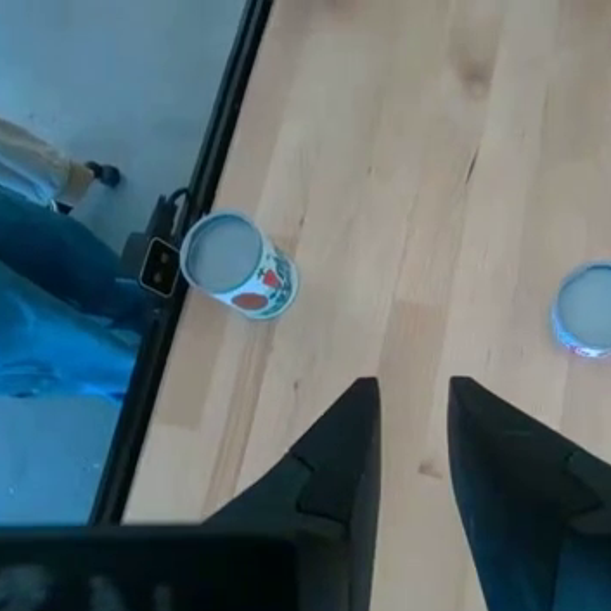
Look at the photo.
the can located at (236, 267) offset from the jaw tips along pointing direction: 30.7cm
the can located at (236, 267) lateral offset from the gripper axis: 10.7cm left
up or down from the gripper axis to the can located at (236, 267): down
